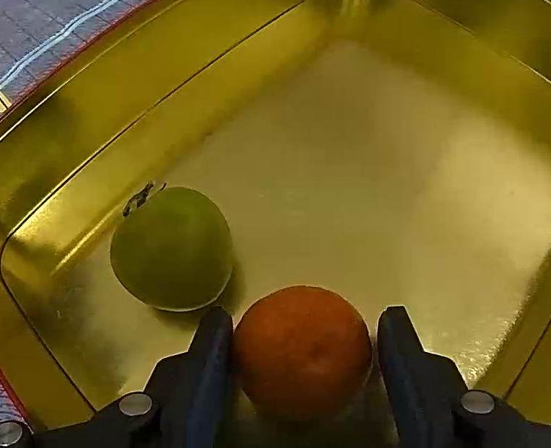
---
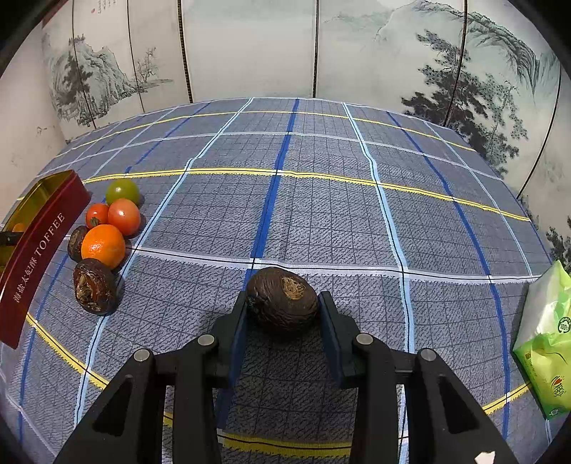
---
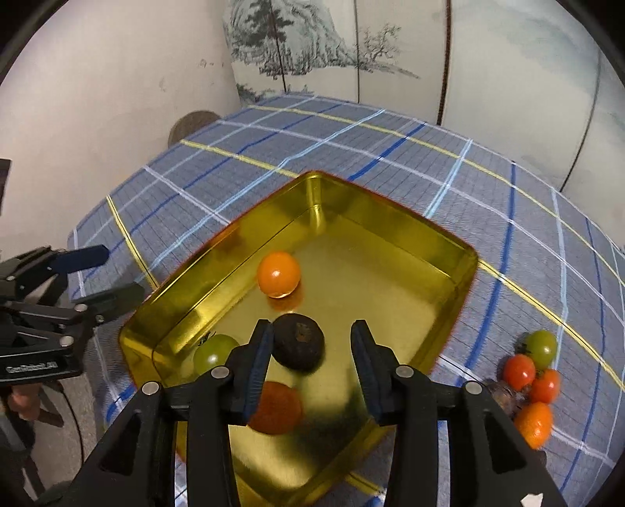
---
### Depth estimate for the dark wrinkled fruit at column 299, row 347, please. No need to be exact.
Estimated at 6 inches.

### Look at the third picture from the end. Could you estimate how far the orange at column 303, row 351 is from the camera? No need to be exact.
4 inches from the camera.

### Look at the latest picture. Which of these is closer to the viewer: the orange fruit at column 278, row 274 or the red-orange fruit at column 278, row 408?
Pretty sure it's the red-orange fruit.

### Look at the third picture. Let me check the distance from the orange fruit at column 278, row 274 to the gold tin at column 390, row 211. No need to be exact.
It comes to 4 inches.

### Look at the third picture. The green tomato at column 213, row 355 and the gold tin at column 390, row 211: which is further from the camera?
The gold tin, I'd say.

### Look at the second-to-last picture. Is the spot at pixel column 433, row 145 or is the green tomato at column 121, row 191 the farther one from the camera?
The more distant is the spot at pixel column 433, row 145.

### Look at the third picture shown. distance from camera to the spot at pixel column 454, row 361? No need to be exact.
I'd say 6 inches.

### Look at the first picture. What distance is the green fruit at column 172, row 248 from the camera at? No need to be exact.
5 inches.

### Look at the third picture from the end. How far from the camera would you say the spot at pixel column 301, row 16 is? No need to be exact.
Maybe 8 inches.

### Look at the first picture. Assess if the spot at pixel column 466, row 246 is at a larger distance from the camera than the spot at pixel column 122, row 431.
Yes.

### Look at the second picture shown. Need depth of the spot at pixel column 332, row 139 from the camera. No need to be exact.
About 11 inches from the camera.

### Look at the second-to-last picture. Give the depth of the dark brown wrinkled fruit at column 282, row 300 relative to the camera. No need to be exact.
Looks like 4 inches.

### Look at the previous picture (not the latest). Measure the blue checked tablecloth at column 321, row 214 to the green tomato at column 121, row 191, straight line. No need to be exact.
Just about 7 inches.

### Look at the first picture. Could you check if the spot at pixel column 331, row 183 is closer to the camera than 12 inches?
Yes.

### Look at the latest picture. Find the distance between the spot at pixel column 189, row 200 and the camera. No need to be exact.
12 inches.

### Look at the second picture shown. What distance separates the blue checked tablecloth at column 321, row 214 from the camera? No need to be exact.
7 inches.

